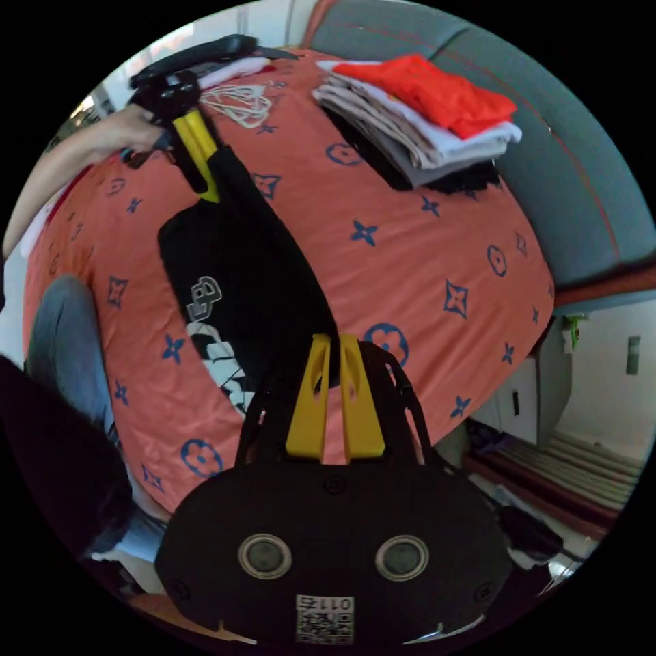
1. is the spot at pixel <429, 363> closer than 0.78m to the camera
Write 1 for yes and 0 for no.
1
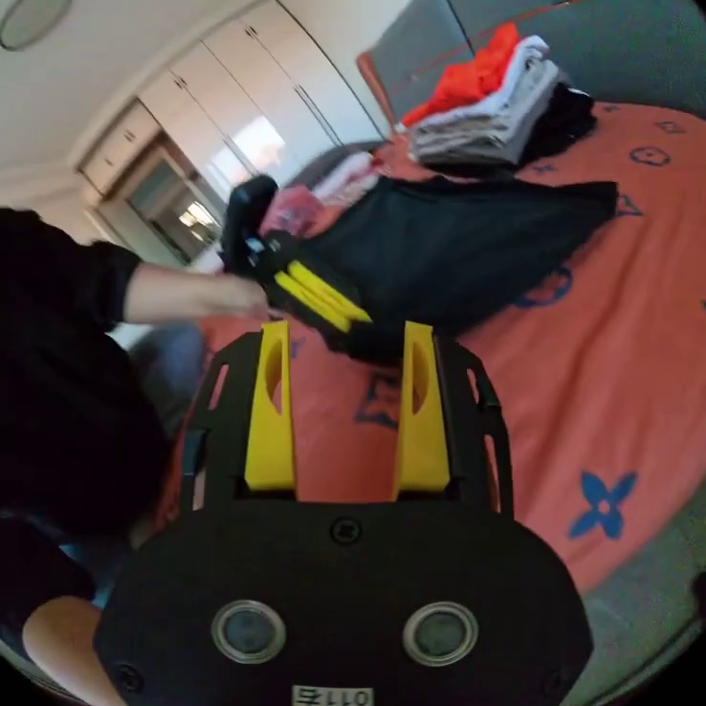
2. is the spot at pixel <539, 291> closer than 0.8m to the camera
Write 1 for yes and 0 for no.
1
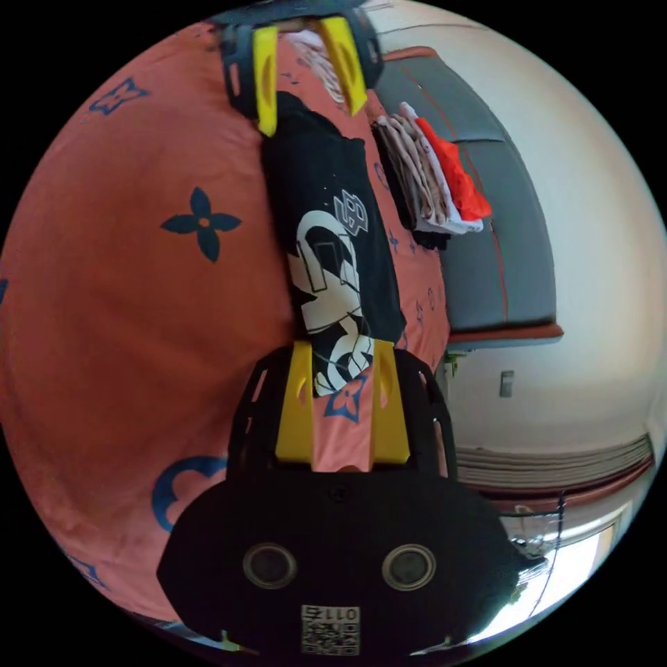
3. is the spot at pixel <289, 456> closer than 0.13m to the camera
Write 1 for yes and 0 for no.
1
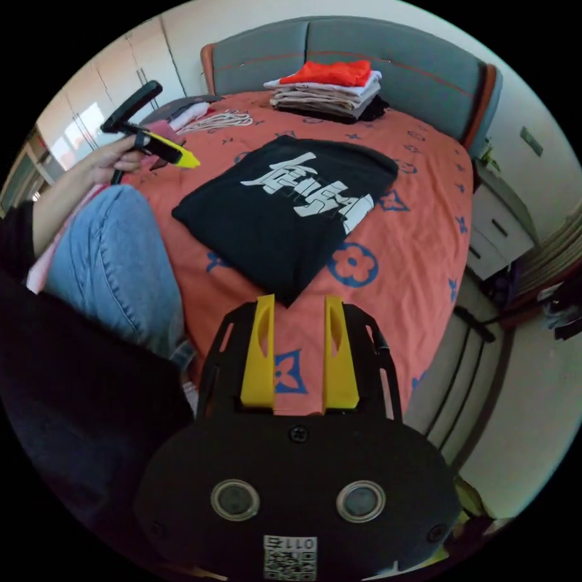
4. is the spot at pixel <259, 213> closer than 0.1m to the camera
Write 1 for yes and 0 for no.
0
